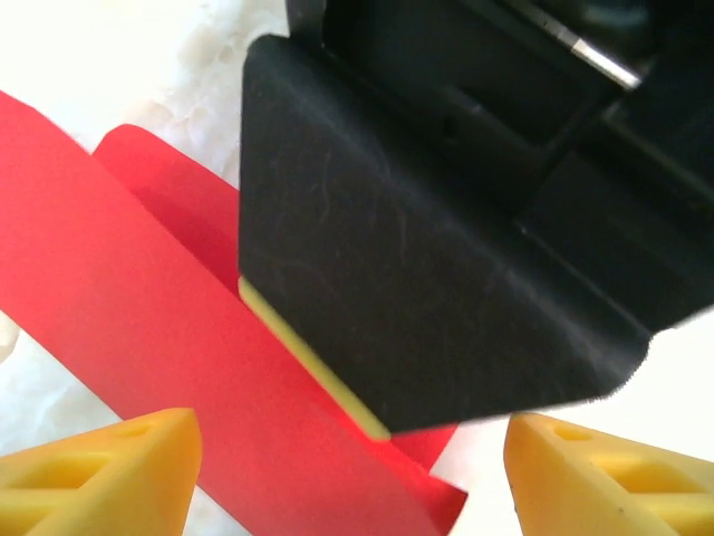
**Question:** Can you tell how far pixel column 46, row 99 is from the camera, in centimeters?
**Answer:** 20.8 centimeters

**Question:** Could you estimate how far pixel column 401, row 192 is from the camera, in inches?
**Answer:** 1.9 inches

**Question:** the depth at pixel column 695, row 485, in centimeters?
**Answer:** 6.3 centimeters

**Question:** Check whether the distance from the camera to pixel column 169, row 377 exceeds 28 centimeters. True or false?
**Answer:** false

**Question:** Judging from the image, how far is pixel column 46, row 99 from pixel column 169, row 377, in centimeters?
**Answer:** 15.2 centimeters

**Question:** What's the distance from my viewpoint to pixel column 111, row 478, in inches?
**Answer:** 2.5 inches

